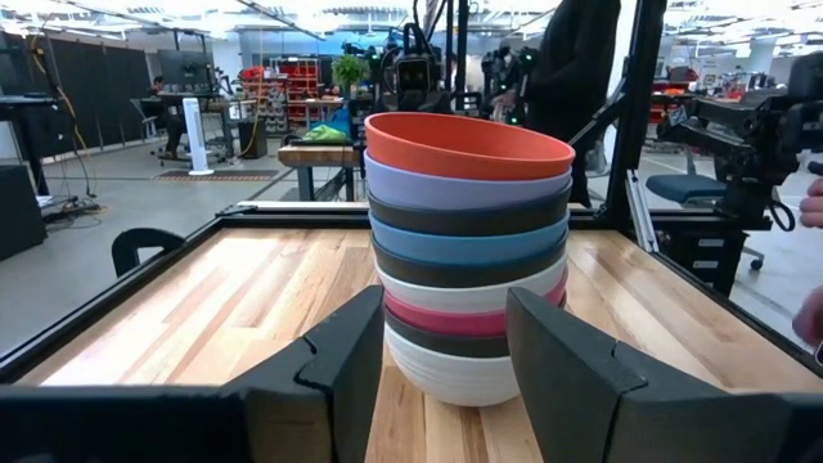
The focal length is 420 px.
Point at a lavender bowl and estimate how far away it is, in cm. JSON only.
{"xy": [404, 188], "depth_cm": 25.0}
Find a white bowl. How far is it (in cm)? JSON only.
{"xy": [467, 381], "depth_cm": 28.2}
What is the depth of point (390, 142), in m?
0.245
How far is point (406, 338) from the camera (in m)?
0.294
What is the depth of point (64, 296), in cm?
232.1
